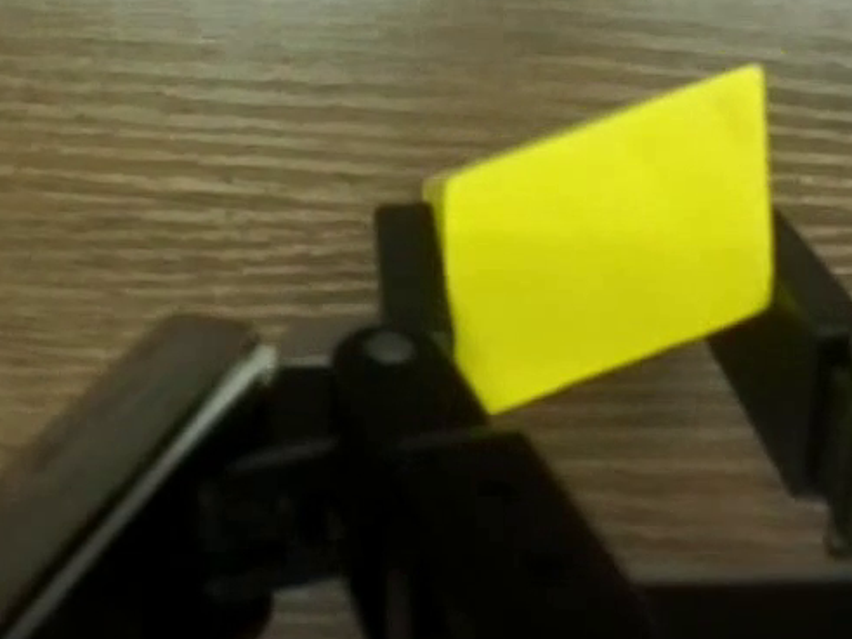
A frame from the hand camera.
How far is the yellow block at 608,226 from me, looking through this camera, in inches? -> Its depth is about 5.5 inches.
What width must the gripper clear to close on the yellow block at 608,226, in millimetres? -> About 26 millimetres across.
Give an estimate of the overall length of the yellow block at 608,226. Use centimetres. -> Estimated 3.8 centimetres.
